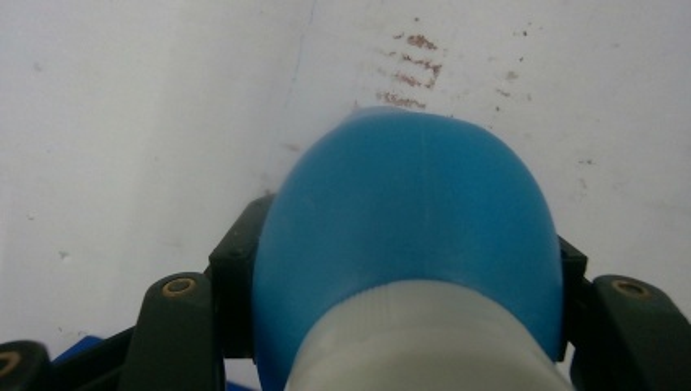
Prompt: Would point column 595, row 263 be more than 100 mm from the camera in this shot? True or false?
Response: true

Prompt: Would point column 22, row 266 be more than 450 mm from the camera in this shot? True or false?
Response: false

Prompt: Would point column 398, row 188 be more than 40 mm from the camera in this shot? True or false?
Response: true

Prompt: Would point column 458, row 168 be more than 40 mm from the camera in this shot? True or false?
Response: true

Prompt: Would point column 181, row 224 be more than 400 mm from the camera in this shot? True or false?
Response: false

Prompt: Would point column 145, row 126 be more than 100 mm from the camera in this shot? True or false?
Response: true

